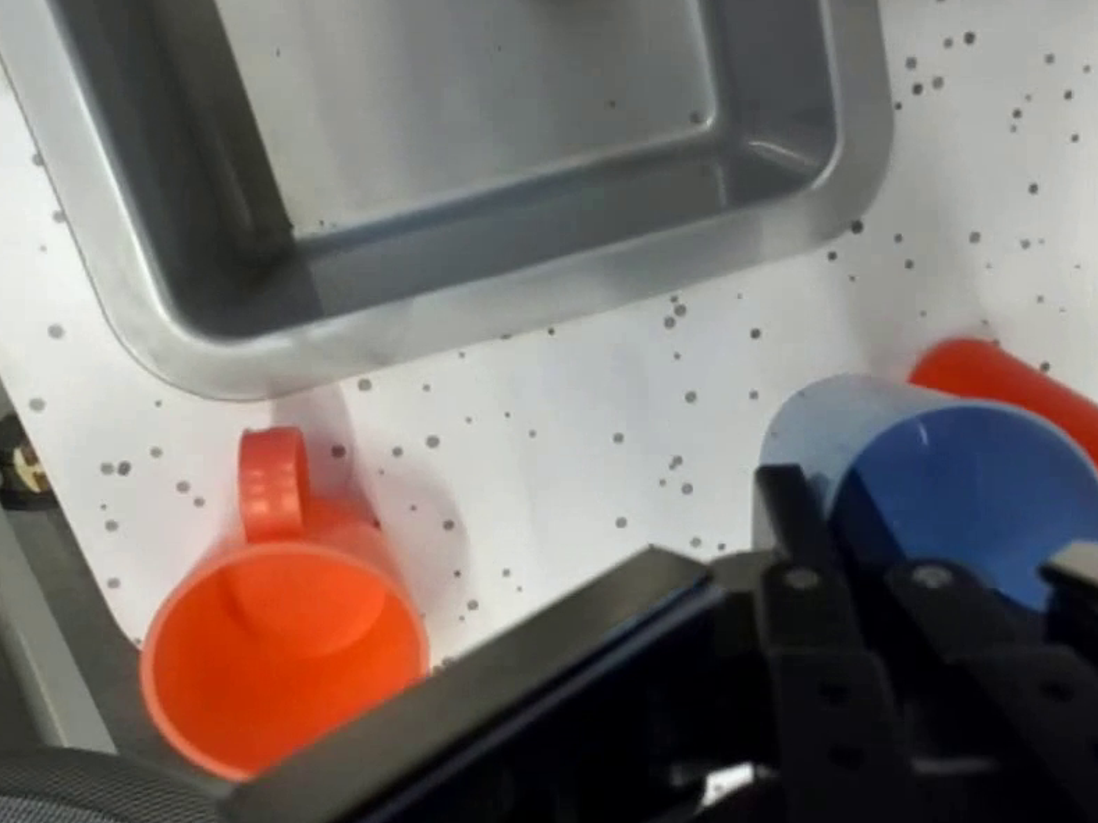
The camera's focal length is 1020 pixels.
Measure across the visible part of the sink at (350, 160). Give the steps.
Real size ≈ 18.0 cm
Edge pixels: (52, 160), (888, 160)
Size in pixels = 888 − 52 = 836 px
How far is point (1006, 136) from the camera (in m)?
0.25
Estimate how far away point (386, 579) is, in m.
0.21
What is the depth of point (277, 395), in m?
0.23
